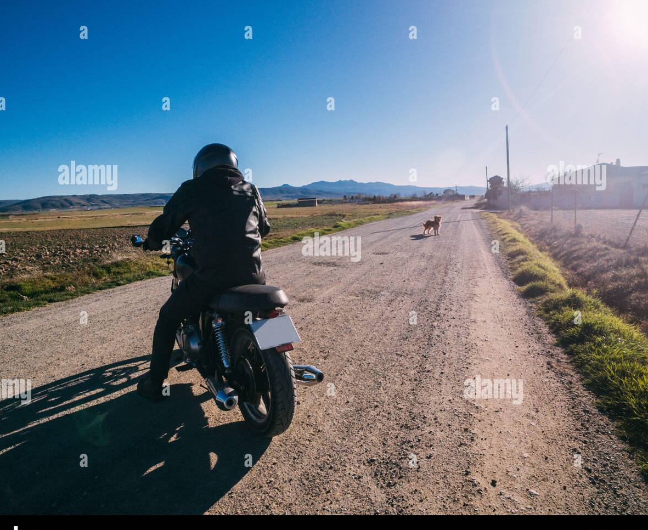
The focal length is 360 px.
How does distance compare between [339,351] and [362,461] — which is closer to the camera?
[362,461]

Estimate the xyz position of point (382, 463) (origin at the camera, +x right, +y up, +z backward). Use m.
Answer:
(0.42, -1.42, -2.55)

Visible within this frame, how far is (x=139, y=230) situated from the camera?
28168mm

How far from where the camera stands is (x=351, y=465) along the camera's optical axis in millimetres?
2536

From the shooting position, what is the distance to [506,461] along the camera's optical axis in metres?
2.55

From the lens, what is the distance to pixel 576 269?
9207mm

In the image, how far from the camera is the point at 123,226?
3265cm

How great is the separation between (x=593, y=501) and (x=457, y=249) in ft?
38.3

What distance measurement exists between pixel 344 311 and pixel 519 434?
3581 millimetres

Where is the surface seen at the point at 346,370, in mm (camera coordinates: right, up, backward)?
(258, -1196, -4076)

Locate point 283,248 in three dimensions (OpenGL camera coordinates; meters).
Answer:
(-1.63, 0.68, -14.88)

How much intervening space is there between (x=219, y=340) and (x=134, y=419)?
1048 millimetres

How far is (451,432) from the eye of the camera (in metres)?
2.91

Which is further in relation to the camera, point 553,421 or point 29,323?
point 29,323

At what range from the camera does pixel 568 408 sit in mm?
3209

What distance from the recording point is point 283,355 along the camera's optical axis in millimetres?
2743

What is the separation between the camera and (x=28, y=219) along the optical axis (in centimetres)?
6299

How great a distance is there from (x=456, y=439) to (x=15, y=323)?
22.0 feet

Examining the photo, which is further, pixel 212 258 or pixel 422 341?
pixel 422 341

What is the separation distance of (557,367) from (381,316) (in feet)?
8.46

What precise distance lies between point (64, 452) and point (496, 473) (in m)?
3.17
